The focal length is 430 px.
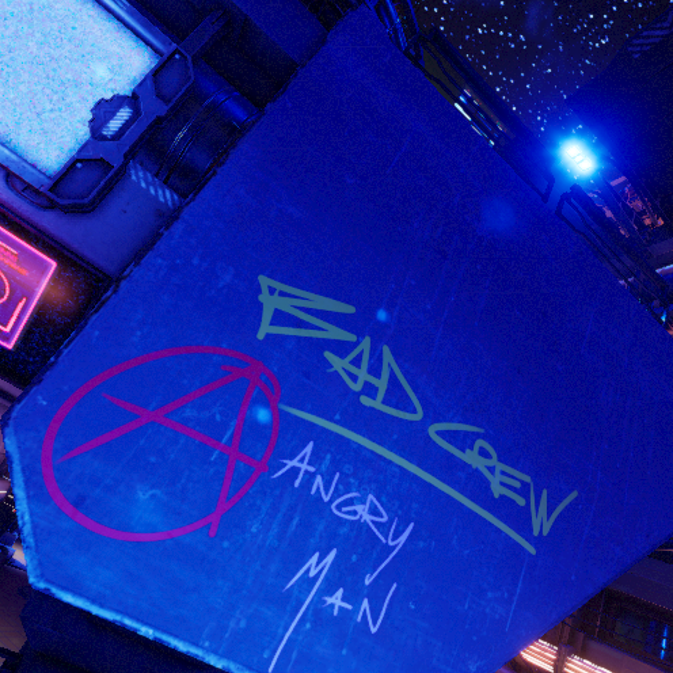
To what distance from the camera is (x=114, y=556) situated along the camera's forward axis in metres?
2.81

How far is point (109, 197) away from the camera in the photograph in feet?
11.8

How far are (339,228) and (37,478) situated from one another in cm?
316

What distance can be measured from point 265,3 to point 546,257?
14.1 feet

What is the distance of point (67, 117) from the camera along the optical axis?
327 centimetres

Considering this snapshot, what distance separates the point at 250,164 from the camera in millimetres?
3959

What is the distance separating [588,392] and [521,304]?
1.48 m

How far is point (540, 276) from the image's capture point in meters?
5.57

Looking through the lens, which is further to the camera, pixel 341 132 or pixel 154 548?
pixel 341 132

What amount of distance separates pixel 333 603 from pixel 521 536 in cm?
225

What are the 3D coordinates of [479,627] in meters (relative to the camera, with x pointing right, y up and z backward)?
(1.36, -2.78, -4.01)

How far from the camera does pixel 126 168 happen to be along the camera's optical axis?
372 centimetres

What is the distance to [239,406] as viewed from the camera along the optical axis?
3422mm

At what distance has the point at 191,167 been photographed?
4.36 m

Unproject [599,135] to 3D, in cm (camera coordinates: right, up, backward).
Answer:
(605, 461, -1034)

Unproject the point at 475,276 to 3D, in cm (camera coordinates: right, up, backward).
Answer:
(158, 67, -501)

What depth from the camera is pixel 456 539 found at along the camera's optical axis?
13.5 feet

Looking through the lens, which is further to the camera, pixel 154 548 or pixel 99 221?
pixel 99 221

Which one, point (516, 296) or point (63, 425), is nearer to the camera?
point (63, 425)

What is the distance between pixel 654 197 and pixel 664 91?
2451 mm

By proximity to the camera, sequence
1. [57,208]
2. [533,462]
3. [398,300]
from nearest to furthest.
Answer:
1. [57,208]
2. [398,300]
3. [533,462]

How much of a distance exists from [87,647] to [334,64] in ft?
23.5

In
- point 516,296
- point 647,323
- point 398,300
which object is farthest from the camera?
point 647,323
